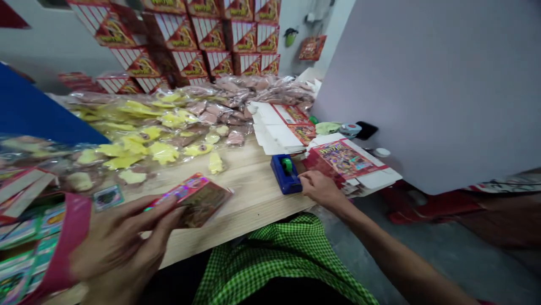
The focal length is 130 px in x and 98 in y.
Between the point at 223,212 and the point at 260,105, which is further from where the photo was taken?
the point at 260,105

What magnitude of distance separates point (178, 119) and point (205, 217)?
445 millimetres

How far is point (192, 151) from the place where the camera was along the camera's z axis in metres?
0.506

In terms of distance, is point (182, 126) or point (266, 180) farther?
point (182, 126)

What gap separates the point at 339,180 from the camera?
0.347m

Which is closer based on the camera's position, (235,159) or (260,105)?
(235,159)

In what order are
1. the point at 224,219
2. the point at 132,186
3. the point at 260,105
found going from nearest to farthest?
the point at 224,219, the point at 132,186, the point at 260,105

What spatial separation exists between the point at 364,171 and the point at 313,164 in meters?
0.131

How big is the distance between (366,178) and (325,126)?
32.4cm

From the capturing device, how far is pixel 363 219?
227mm

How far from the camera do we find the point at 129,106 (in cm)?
52.0

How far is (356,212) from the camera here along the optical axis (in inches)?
9.12

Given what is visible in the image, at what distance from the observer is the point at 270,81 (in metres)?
0.716

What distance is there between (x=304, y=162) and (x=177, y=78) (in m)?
1.166

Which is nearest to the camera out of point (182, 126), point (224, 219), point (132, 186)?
point (224, 219)

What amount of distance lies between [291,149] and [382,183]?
10.06 inches

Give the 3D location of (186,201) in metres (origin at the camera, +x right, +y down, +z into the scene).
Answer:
(-0.113, 0.090, 0.186)

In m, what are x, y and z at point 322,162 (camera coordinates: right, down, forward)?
(0.162, 0.037, 0.382)

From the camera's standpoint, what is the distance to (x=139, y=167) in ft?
1.416

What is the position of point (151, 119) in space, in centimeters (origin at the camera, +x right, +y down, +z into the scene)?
(-47.0, -18.2, 54.4)

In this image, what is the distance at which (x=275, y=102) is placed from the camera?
0.625m

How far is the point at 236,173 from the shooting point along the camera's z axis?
0.440 meters

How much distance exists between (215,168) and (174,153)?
0.532ft
